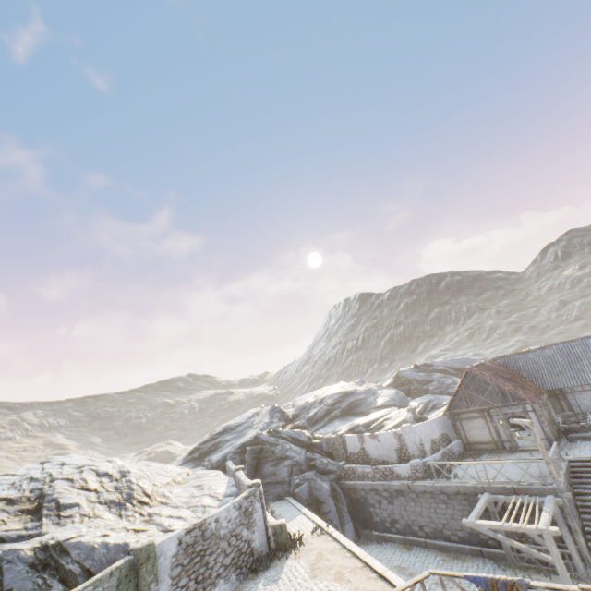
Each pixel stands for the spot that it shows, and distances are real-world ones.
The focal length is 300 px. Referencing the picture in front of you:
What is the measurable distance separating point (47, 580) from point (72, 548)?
3.29 ft

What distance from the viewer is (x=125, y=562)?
995cm

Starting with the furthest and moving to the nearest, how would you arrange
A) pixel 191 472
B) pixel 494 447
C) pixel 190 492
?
pixel 191 472 > pixel 494 447 > pixel 190 492

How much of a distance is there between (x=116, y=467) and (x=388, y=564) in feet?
60.6

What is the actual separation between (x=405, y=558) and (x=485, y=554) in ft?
14.0

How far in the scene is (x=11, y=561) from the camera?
10.4 metres

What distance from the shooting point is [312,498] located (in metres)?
21.5

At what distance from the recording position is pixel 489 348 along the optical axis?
72.2m

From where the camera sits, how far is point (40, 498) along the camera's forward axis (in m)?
15.5

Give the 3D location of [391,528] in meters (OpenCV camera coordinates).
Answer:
(6.38, 15.42, 19.55)

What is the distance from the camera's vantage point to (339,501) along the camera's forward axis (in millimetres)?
21672

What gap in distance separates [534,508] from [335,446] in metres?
13.8

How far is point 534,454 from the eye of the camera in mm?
18891

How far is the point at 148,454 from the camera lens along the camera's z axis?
79.2m

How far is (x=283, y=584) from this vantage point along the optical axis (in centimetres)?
1184

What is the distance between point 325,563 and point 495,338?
82115 millimetres

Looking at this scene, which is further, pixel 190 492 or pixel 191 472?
pixel 191 472

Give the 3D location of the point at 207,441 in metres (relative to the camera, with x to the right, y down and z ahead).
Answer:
(-9.90, 16.42, 33.16)

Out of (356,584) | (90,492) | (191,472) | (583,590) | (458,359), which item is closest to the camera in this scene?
(583,590)

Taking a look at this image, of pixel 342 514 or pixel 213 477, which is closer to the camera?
pixel 342 514

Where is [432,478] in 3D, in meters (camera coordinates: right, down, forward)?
(8.64, 11.54, 18.61)

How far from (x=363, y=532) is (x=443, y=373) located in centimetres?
2654

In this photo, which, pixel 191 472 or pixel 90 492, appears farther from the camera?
pixel 191 472
